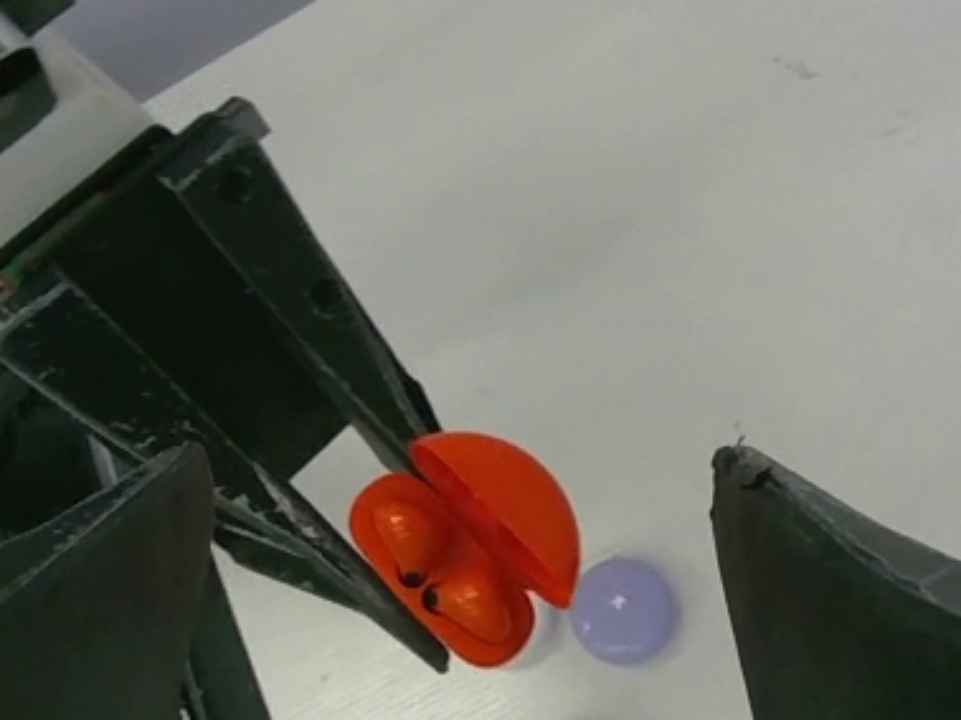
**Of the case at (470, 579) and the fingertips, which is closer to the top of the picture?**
the fingertips

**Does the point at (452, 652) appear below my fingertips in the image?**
yes

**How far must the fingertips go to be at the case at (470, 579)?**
6.5 cm

